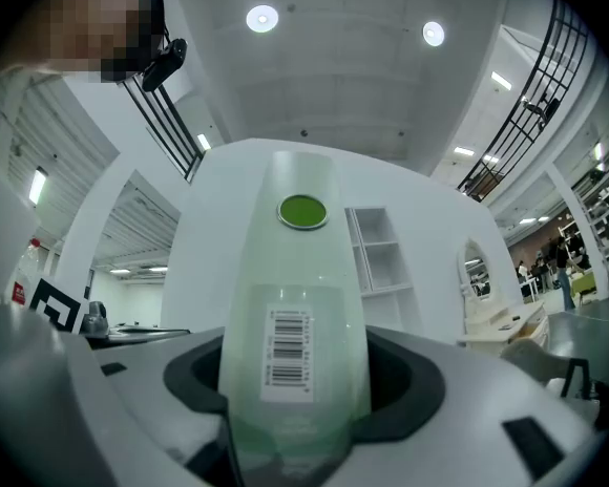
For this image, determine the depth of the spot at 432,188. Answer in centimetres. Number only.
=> 153.4
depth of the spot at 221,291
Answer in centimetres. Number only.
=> 118.6
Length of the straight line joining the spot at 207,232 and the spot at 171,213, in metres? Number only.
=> 0.733
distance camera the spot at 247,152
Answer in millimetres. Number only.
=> 2017
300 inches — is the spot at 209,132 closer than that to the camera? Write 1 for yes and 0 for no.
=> 1
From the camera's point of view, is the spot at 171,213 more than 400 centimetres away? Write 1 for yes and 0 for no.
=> 0
